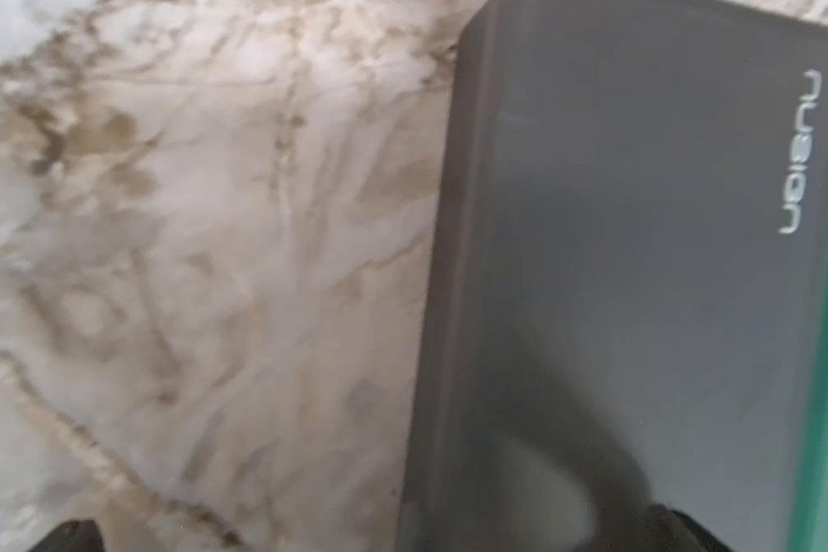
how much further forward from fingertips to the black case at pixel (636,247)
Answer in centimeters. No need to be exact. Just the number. 2
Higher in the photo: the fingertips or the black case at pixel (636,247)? the black case at pixel (636,247)
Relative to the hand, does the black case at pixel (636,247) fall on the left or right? right
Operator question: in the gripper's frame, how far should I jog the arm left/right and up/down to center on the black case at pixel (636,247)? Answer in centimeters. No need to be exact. 4 to the right, then 4 up
